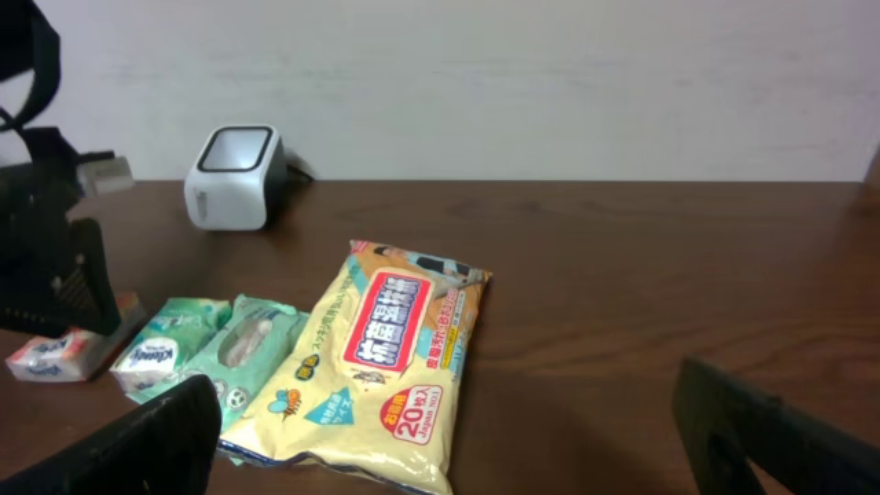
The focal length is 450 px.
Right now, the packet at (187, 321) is 28.5 cm from the gripper tips.
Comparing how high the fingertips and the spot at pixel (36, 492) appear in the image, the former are higher.
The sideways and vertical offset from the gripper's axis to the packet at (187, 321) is 17.9 cm to the left and 11.0 cm down.
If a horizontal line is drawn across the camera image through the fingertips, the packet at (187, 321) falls above it.
